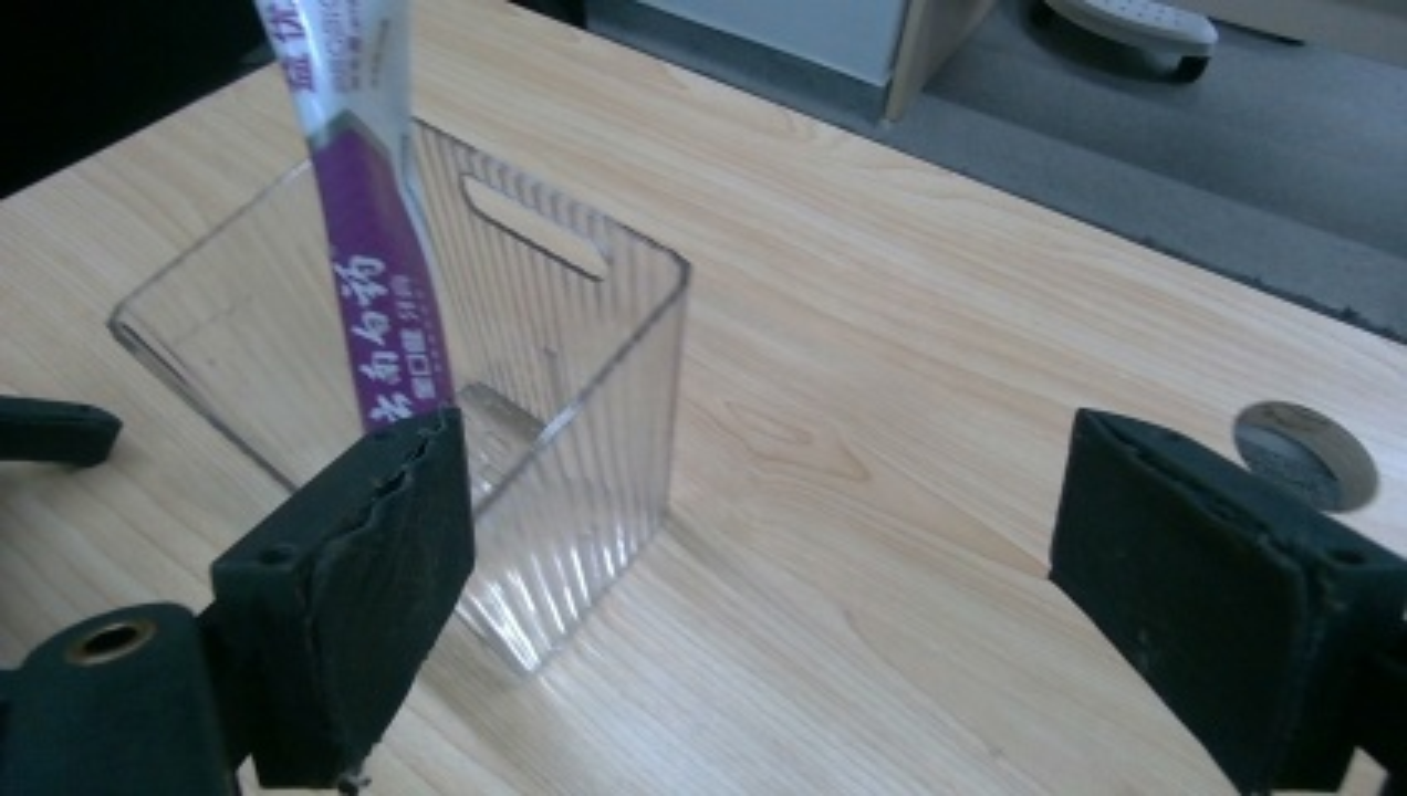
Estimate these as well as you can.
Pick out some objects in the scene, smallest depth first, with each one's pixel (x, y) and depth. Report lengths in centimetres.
purple toothpaste tube: [343, 61], 16.0 cm
clear plastic bin: [565, 323], 21.3 cm

